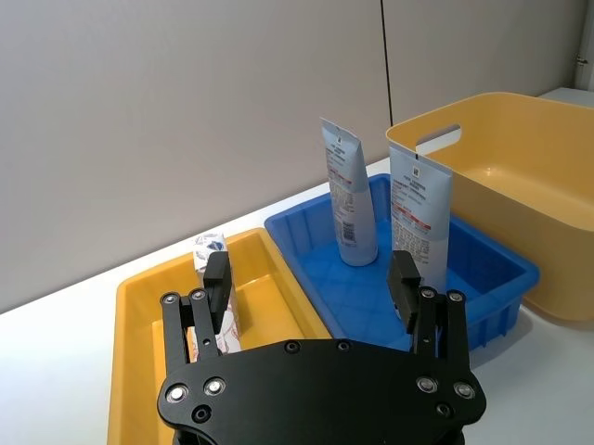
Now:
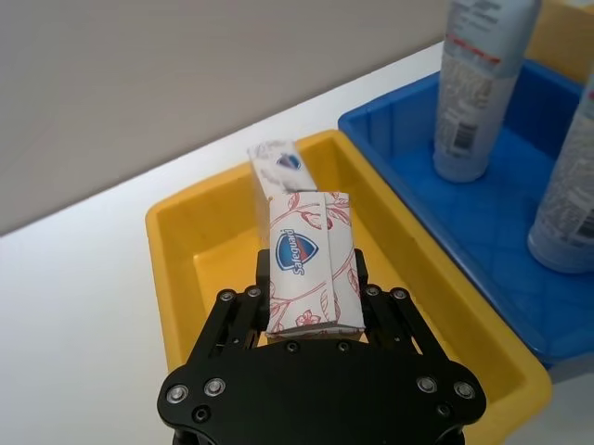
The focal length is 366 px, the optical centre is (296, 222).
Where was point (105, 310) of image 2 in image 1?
[75, 367]
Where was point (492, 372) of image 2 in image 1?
hidden
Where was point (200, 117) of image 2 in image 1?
[174, 221]
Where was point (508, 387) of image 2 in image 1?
hidden
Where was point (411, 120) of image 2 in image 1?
[322, 222]
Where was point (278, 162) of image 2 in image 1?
[208, 246]
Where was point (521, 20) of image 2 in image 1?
[354, 160]
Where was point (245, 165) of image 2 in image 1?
[190, 253]
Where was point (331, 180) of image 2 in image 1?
[262, 265]
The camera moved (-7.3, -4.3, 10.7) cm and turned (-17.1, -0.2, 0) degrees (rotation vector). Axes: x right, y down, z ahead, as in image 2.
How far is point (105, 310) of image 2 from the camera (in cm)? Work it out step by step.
In image 1: (75, 367)
Lens distortion: small
With the camera's turn undone = (75, 367) rotated by (17.1, 0.2, 0) degrees = (92, 251)
Shift in y = 251 − 310 = -59 px
Pixels from centre = 251 − 222 = 29 px
Depth = (focal length × move down − pixels from centre × move ahead) ÷ shift = (366 × (-4.3) − 29 × 10.7) ÷ (-59) = (-1573.8 − 310.3) ÷ (-59) = -1884.1 ÷ (-59) = 31.9 cm
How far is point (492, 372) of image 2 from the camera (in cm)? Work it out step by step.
In image 1: hidden, so can't triangulate
Estimated depth ≈ 19.9 cm
